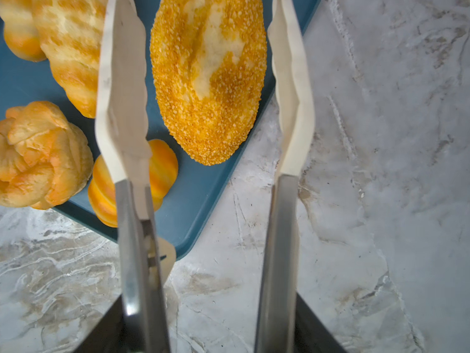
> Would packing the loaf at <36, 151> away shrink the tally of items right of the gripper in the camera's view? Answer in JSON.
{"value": "no"}
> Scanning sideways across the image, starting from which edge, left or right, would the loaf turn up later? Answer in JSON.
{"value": "right"}
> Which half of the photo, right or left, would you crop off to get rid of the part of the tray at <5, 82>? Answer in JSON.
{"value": "left"}
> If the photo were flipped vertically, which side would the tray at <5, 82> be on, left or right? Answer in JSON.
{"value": "left"}
